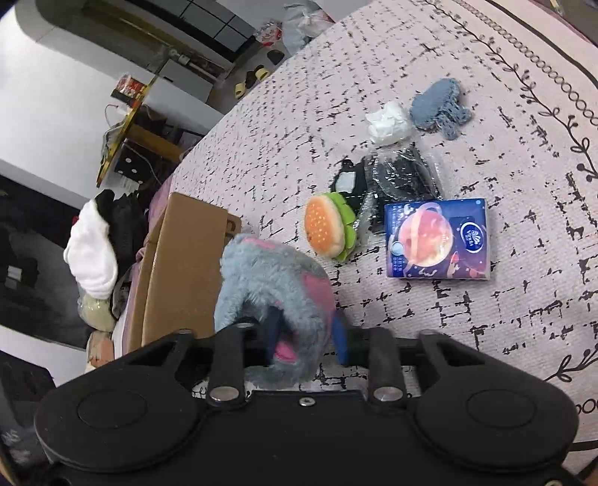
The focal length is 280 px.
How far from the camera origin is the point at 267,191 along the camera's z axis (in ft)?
1.197

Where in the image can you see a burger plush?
(329, 229)

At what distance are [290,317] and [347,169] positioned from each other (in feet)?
0.572

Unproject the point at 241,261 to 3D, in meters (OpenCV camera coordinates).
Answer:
(-0.039, 0.009, 0.162)

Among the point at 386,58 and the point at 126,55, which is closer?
the point at 386,58

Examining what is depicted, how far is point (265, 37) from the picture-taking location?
6.395 ft

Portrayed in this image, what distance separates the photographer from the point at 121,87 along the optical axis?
81.6cm

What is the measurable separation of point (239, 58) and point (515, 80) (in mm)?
3349

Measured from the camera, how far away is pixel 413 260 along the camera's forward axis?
0.564ft

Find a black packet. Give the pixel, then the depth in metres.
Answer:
[395,175], 0.195 metres

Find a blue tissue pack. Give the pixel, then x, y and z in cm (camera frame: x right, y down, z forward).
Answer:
(437, 239), at (8.2, -0.4, 16.3)

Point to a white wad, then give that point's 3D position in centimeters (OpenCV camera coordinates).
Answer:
[388,122], at (7.2, -10.9, 22.1)

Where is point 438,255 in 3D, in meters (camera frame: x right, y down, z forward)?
(0.083, 0.005, 0.162)

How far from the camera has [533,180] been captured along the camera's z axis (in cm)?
14.1

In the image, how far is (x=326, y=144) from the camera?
1.028 ft

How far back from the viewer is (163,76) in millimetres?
2182

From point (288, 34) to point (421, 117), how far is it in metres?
1.604

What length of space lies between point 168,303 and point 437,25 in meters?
0.448

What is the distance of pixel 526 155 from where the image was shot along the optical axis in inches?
5.85

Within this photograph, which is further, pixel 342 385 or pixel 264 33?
pixel 264 33

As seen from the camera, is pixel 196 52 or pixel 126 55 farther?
pixel 196 52
